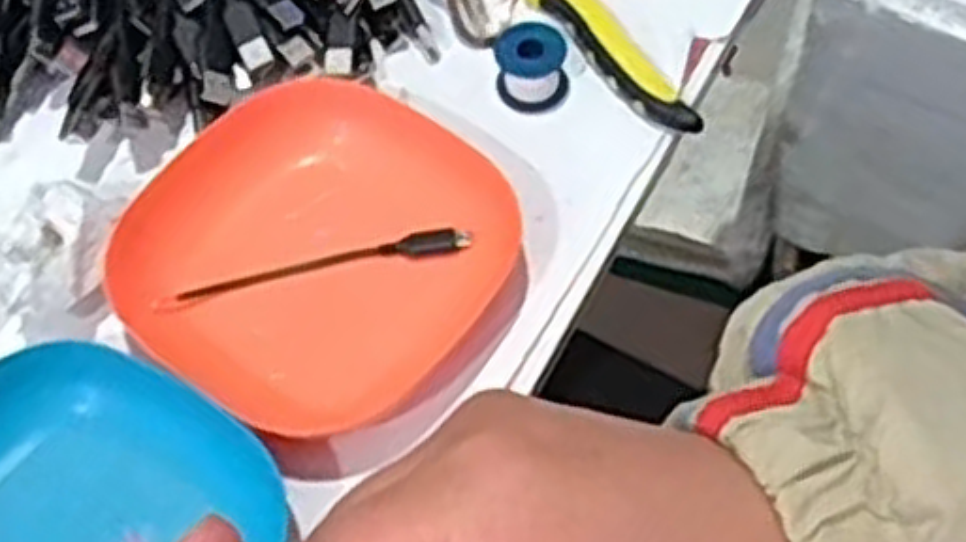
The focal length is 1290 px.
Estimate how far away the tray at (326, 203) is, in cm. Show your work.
Edges: (425, 114), (210, 398)
Actual span ≈ 13.8 cm
Apparent span = √((425 − 210)² + (398 − 114)²) = 356 px
Distance = focal length × actual span ÷ apparent span = 1290 × 13.8 ÷ 356 = 50.0 cm
